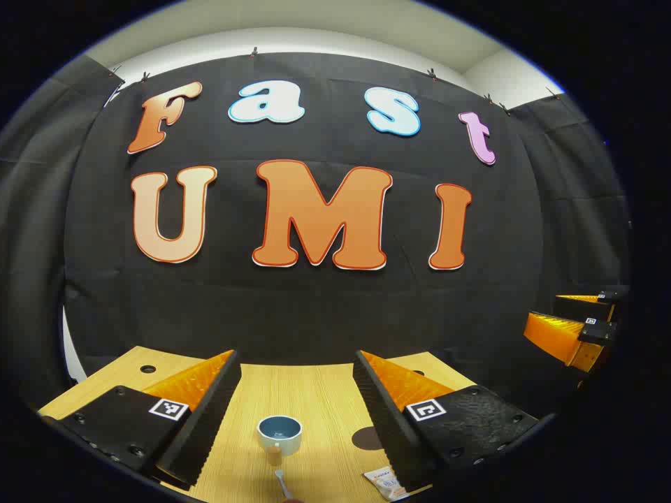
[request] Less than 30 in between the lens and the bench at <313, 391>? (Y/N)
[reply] Y
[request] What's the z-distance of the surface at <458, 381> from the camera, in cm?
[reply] That's 50.3 cm.
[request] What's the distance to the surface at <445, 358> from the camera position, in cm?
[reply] Roughly 66.8 cm from the viewpoint.
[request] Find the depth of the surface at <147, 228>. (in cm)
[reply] It's 48.3 cm away.
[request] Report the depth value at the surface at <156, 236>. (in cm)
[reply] Depth: 49.0 cm.
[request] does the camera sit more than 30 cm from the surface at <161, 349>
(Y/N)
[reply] Y
